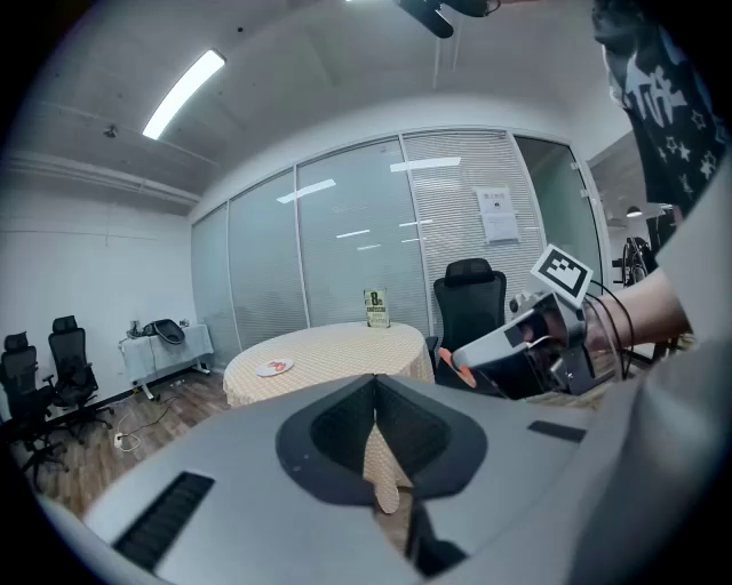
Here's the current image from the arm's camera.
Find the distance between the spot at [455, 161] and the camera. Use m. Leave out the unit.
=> 1.2
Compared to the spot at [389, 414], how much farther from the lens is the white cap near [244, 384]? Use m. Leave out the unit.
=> not in frame
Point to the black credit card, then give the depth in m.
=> not visible
